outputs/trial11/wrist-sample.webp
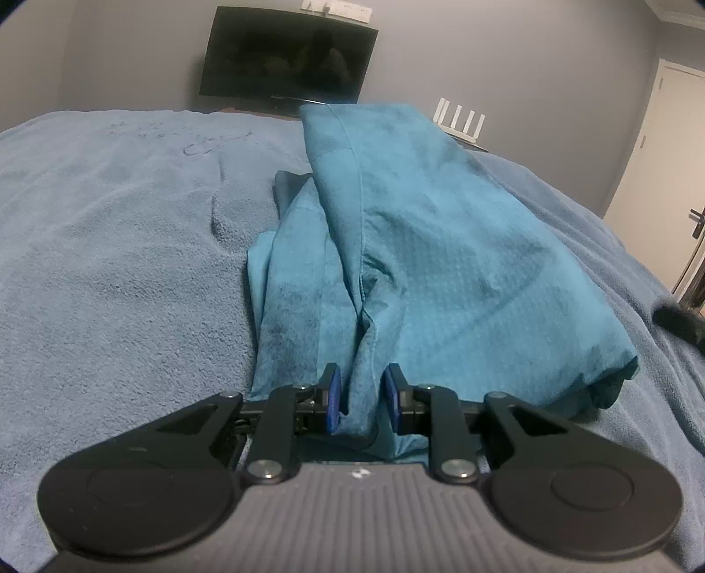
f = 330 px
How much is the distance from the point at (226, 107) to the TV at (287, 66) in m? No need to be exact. About 0.4 metres
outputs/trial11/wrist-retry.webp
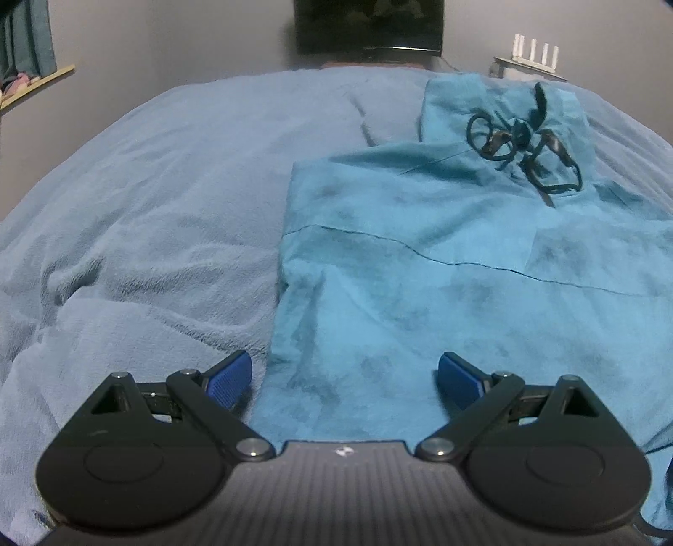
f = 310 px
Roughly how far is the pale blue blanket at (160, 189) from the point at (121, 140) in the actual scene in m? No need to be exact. About 0.4 metres
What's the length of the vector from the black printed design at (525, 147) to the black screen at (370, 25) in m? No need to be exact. About 1.5 metres
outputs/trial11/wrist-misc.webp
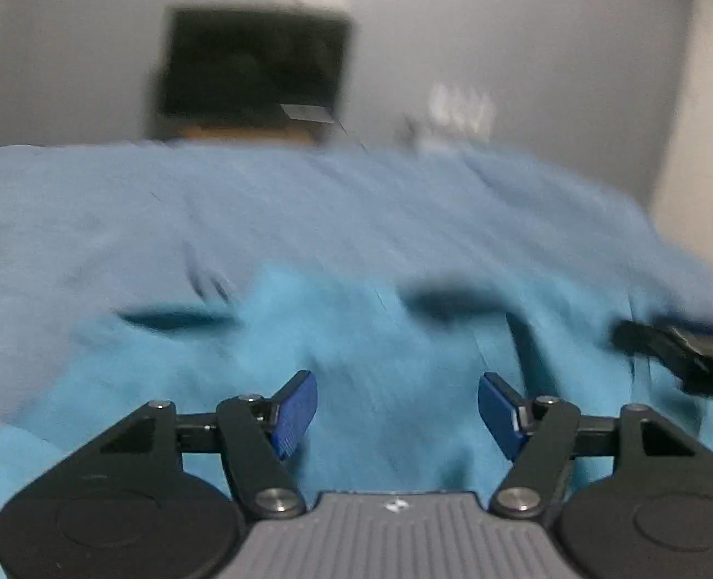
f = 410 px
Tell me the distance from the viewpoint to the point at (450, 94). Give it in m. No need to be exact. About 1.8 metres
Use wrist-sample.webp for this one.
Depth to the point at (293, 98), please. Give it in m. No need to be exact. About 1.4 metres
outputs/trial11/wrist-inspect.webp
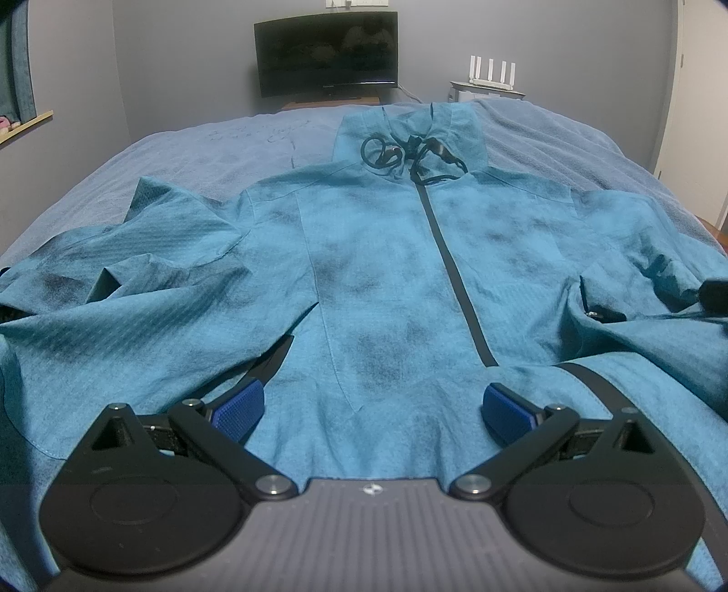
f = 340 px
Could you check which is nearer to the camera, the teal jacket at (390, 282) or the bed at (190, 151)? The teal jacket
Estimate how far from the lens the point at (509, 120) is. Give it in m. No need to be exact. About 0.8 metres
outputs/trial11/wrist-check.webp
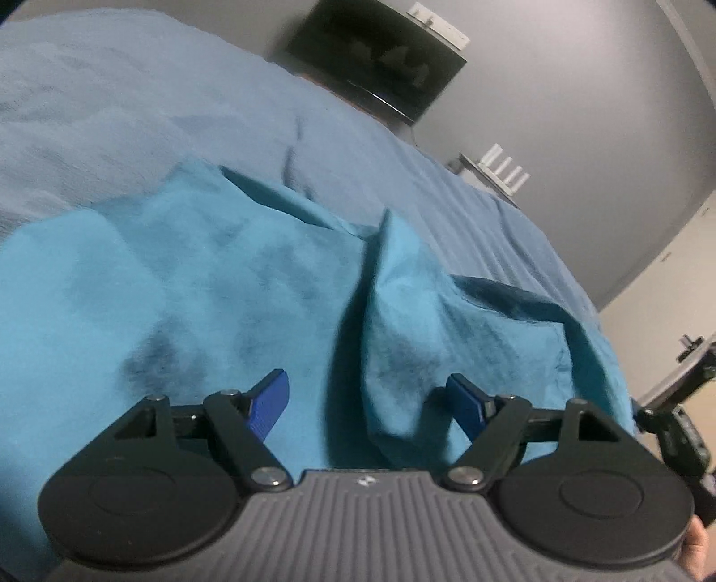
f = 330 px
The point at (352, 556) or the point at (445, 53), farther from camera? The point at (445, 53)
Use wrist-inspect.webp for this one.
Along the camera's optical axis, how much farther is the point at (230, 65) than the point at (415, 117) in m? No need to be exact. About 0.9 metres
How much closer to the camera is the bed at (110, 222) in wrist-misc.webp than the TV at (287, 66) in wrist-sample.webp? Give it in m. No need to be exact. 0.8 metres
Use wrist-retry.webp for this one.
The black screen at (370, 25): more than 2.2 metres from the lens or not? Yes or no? No
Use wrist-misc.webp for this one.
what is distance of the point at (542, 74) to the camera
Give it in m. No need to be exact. About 1.8 metres
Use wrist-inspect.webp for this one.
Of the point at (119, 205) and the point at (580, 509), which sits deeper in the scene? The point at (119, 205)
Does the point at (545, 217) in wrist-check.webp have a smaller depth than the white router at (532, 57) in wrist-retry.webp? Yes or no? No
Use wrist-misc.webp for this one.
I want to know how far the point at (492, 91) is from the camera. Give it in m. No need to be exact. About 1.8 metres
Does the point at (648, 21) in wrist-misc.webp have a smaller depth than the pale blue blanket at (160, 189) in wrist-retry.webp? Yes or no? No
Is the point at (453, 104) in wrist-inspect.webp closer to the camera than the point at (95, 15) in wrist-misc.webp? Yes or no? Yes
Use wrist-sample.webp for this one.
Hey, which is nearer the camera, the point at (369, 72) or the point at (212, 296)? The point at (212, 296)
